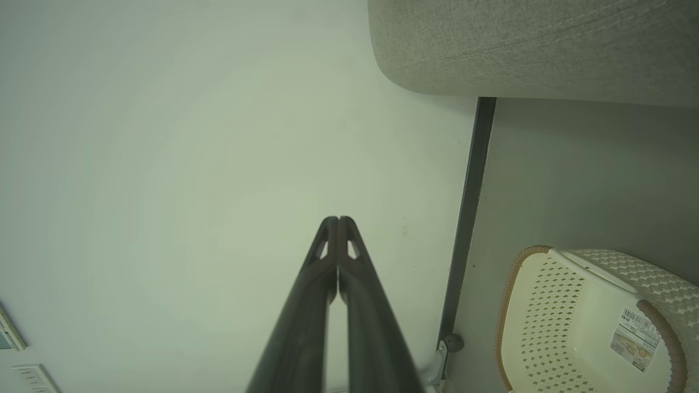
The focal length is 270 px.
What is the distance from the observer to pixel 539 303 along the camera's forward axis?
0.472m

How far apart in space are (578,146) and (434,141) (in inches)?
10.93

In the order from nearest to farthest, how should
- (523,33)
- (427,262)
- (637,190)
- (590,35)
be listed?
(590,35), (523,33), (637,190), (427,262)

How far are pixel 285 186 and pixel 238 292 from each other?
331 millimetres

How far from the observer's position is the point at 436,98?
597mm

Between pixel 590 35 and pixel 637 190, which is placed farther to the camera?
pixel 637 190

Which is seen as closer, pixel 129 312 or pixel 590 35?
pixel 590 35

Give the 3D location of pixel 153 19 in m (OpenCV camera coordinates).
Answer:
(-0.345, -0.343, 0.444)

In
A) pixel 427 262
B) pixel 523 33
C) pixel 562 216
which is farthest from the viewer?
pixel 427 262

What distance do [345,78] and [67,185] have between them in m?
0.611

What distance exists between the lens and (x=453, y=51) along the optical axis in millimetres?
240

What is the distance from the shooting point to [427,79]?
0.344 meters

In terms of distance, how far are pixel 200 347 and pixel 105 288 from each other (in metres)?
0.301

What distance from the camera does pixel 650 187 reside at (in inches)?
13.98

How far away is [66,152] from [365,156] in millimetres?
609

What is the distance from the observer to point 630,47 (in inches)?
4.91

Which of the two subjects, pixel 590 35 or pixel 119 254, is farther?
pixel 119 254

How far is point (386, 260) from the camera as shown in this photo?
77.4 cm

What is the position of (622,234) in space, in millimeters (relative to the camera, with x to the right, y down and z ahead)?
(421, 29, 398)

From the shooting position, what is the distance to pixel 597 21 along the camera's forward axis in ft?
0.413

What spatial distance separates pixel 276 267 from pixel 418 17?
0.628m

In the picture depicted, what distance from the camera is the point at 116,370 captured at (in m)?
0.739

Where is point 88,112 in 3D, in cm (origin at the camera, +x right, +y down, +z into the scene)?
(-49.8, -19.6, 47.9)
